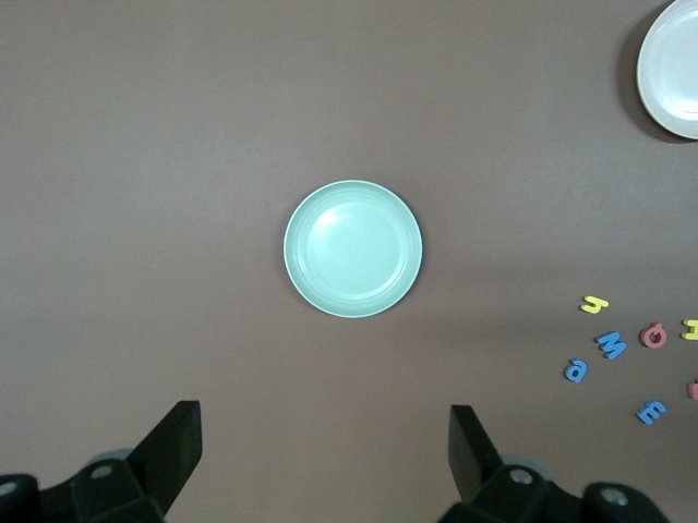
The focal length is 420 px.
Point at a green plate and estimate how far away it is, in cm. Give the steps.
Position in the image: (352, 242)
Edges: (284, 248), (421, 248)
Size in the image = 421 - 284 = 137 px
True size ≈ 19.9 cm
Distance from the camera = focal length · true size / size in the image = 420 · 19.9 / 137 = 61.0 cm
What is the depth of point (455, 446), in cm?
14.6
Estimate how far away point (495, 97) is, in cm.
60.5
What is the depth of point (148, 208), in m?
0.639
